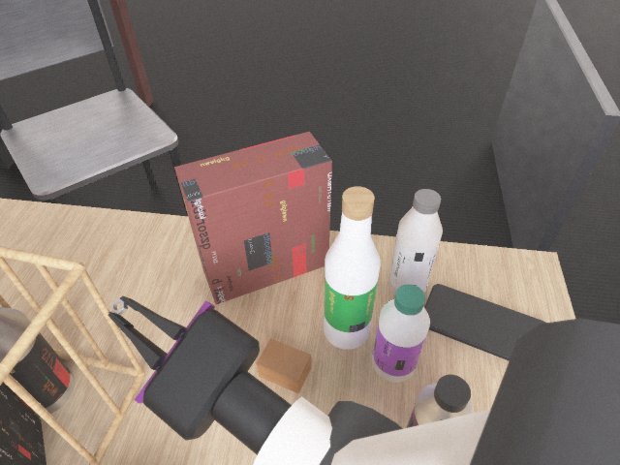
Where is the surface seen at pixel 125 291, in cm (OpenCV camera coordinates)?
(-25.8, 8.2, 65.1)

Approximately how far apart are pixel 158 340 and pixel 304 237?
229 millimetres

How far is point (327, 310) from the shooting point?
549 millimetres

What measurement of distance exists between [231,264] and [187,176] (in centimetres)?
13.0

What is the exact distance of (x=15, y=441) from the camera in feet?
1.455

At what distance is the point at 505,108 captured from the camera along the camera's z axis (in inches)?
79.05

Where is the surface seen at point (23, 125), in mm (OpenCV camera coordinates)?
(-920, -344, 1498)

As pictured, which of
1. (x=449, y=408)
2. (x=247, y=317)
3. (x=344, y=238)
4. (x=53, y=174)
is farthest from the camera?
(x=53, y=174)

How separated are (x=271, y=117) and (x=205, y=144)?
1.223ft

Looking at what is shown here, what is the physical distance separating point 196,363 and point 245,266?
0.733 ft

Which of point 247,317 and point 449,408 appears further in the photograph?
point 247,317

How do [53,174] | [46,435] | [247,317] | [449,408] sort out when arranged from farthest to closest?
[53,174]
[247,317]
[46,435]
[449,408]

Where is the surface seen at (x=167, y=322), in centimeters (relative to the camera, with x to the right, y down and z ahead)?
(-12.7, 8.0, 41.5)

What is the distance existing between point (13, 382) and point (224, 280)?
11.09 inches

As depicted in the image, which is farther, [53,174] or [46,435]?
[53,174]

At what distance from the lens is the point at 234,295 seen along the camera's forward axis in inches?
25.08

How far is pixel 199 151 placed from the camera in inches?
84.85

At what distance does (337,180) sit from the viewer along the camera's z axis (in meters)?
2.005

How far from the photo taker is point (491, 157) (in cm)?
210.7

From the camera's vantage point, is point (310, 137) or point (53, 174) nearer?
point (310, 137)

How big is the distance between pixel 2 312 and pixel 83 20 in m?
1.302

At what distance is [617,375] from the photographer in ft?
0.592

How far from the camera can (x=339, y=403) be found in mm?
385
